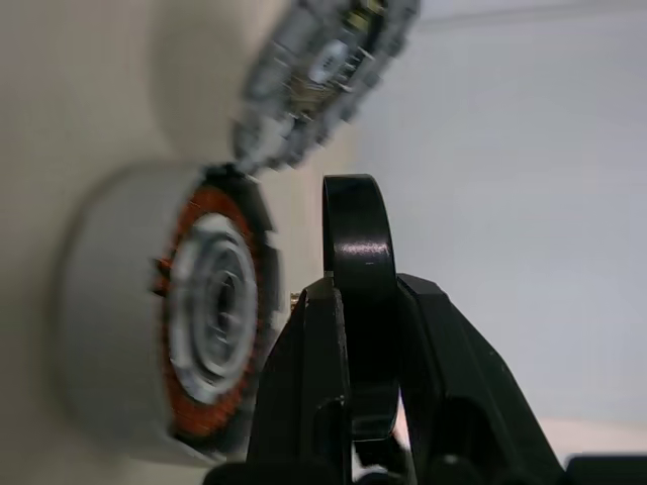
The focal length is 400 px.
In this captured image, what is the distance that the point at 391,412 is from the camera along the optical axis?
9.3 centimetres

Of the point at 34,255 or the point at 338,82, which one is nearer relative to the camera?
the point at 34,255

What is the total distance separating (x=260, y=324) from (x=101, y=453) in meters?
0.069

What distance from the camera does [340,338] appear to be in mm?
71

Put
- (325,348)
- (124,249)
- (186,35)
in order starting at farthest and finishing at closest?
(186,35) > (124,249) > (325,348)

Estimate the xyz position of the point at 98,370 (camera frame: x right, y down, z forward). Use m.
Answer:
(-0.051, 0.028, 0.086)

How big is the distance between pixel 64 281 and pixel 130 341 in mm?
22

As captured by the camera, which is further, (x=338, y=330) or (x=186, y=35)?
(x=186, y=35)

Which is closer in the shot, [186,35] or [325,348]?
[325,348]

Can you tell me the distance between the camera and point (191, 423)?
0.111 meters

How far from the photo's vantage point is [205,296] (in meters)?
0.118

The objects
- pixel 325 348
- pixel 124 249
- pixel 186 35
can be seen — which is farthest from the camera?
pixel 186 35

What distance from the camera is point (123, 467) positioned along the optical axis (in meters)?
0.119

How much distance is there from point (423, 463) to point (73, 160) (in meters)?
0.101

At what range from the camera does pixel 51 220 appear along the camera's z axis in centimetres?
8.9

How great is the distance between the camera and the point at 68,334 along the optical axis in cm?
8.6

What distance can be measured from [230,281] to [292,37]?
0.078 m

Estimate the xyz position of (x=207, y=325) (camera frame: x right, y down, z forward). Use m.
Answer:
(-0.036, 0.024, 0.119)

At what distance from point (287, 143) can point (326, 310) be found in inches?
3.38

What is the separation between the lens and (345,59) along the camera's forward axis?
0.476 feet

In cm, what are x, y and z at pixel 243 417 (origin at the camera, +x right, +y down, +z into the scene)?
(-3.2, 6.5, 14.7)

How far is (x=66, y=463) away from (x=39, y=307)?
42 mm

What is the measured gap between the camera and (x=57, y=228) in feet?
0.296
